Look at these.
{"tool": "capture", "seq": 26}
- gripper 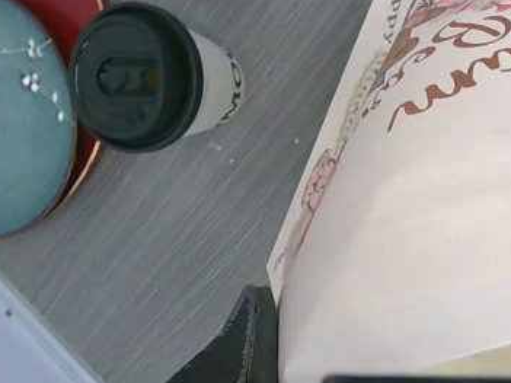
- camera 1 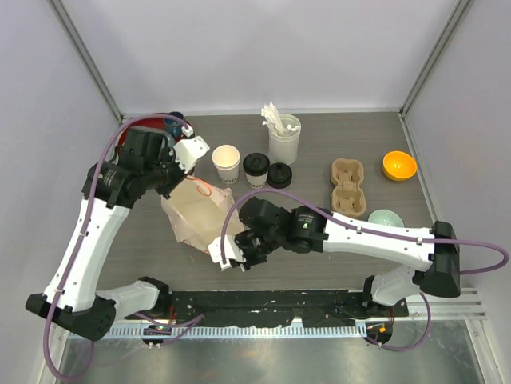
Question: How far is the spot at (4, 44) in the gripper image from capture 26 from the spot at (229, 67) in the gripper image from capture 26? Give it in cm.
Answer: ~21.7 centimetres

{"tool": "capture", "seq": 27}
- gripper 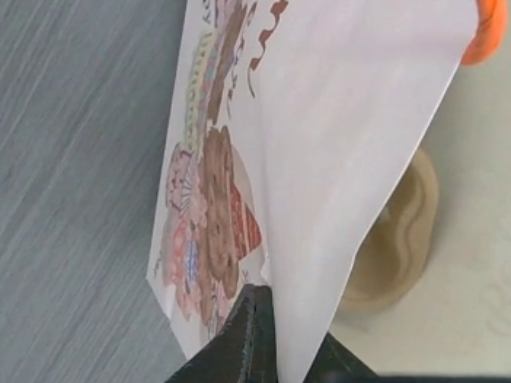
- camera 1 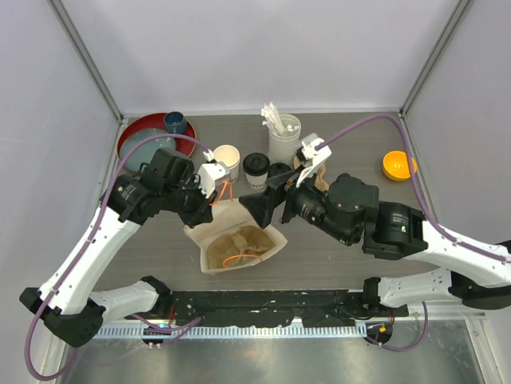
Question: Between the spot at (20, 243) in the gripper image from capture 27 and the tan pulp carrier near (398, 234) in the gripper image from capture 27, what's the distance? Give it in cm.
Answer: ~24.7 centimetres

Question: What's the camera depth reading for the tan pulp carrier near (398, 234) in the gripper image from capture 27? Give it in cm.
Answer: ~27.2 centimetres

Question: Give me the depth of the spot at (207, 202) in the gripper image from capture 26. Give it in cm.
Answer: ~46.7 centimetres

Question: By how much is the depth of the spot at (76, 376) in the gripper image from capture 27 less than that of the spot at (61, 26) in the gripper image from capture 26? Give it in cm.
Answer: 9.5 centimetres

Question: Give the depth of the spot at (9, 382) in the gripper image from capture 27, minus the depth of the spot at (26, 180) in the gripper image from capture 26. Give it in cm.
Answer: -11.4 centimetres

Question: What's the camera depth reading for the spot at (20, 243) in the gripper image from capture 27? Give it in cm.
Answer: ~38.0 centimetres

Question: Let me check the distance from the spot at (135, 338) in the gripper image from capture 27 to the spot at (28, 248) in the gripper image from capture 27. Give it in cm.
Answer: ~9.3 centimetres

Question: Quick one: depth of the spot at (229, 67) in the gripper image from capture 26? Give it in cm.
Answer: ~40.4 centimetres

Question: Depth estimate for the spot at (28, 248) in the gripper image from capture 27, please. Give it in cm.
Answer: ~38.1 centimetres

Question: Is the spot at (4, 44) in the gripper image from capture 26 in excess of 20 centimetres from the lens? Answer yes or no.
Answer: yes

